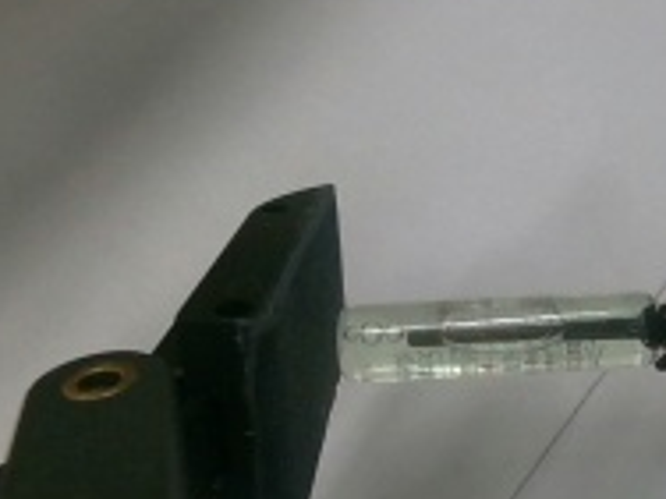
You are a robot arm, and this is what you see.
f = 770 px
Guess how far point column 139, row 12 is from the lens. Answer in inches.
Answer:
About 6.8 inches.
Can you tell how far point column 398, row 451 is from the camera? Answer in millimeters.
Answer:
About 123 millimeters.
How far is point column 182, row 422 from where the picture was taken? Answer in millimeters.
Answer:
About 84 millimeters.
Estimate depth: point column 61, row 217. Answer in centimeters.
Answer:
About 15.3 centimeters.
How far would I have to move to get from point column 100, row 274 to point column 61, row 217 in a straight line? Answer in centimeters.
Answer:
About 1.5 centimeters.
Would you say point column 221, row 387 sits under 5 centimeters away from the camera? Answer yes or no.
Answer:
No.
